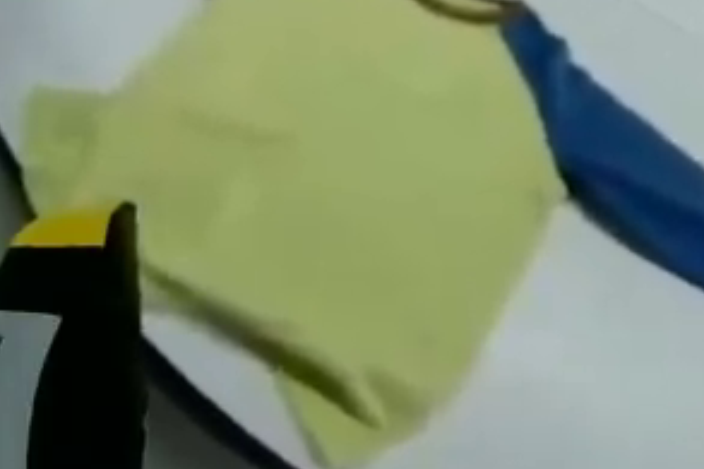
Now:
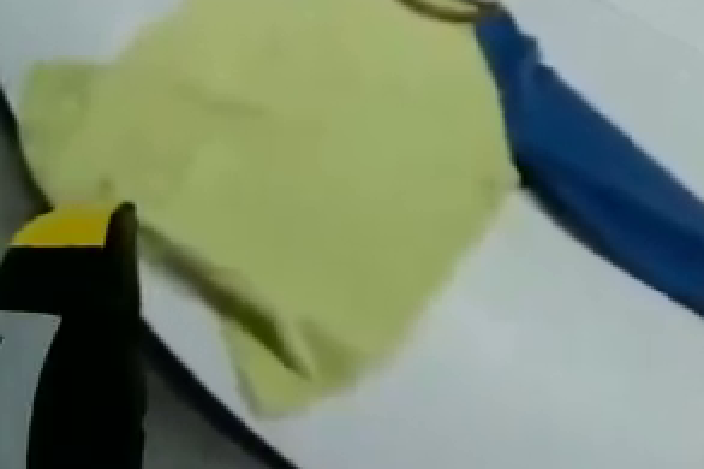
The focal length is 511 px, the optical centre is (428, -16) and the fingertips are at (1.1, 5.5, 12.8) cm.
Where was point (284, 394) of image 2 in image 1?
[352, 446]
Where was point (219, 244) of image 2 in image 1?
[260, 292]
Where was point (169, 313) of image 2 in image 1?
[214, 371]
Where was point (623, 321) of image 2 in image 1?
[681, 330]
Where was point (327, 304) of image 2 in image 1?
[387, 347]
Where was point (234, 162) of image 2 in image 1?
[261, 198]
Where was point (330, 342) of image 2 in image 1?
[396, 388]
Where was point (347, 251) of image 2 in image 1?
[399, 286]
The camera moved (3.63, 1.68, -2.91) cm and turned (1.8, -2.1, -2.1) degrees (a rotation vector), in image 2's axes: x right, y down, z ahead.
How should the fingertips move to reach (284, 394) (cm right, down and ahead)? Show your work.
Same point in image 1: (352, 446)
Lens distortion: too large to triangulate
Depth by eye ≈ 19.7 cm
Right of the camera ≈ -7.6 cm
Down from the camera ≈ 21.7 cm
From the fingertips = (right, down, depth) − fingertips = (-7.6, 21.7, 19.7) − (1.1, 5.5, 12.8) = (-8.7, 16.2, 6.9) cm
Is that point where the fingertips would close? no
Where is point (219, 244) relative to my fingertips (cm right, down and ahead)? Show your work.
Same point in image 1: (260, 292)
Lens distortion: too large to triangulate
Depth by eye ≈ 25.6 cm
Right of the camera ≈ -12.4 cm
Down from the camera ≈ 15.4 cm
From the fingertips = (right, down, depth) − fingertips = (-12.4, 15.4, 25.6) − (1.1, 5.5, 12.8) = (-13.5, 9.9, 12.8) cm
Is that point where the fingertips would close? no
